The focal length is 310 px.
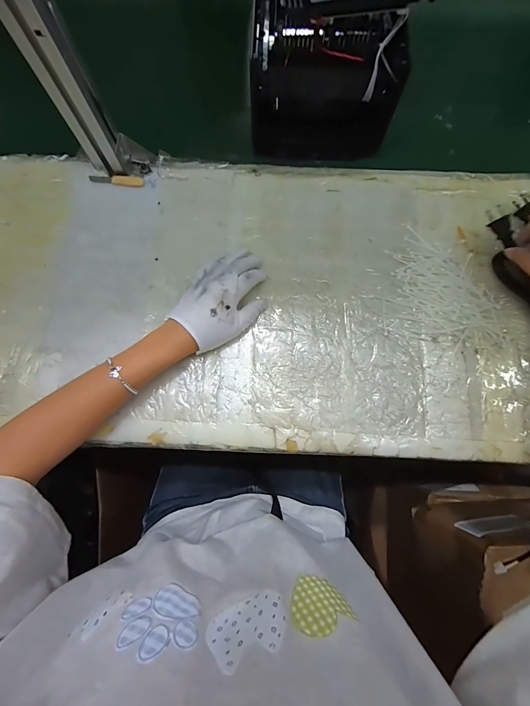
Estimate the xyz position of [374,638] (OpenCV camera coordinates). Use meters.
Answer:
(0.082, 0.216, 0.236)

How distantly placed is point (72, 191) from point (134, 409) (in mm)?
339

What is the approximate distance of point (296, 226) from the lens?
464 mm

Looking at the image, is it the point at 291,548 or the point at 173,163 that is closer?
the point at 291,548

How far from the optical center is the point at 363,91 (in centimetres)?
44.4

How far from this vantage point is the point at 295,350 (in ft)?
1.38

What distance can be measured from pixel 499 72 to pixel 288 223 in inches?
16.50

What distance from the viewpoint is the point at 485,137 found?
53.4cm

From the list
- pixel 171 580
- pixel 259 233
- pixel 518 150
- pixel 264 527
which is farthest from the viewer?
pixel 518 150

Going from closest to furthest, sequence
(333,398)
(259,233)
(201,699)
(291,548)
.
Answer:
(201,699) < (291,548) < (333,398) < (259,233)

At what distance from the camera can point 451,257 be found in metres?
0.45

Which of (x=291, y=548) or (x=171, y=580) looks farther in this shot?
(x=291, y=548)

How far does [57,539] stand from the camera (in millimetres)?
338

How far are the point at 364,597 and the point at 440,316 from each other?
0.34 m

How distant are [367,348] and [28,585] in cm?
43.2

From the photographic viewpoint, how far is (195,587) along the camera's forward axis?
27.7cm

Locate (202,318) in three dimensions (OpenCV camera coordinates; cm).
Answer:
(-7.7, -4.2, 38.4)

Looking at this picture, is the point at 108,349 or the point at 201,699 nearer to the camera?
the point at 201,699

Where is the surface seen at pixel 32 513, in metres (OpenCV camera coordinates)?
(-0.226, 0.157, 0.305)

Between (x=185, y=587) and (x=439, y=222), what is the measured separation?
0.55m

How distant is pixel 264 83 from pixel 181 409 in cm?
45.7

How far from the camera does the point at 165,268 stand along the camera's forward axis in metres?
0.44

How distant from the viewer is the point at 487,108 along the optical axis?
0.52 meters
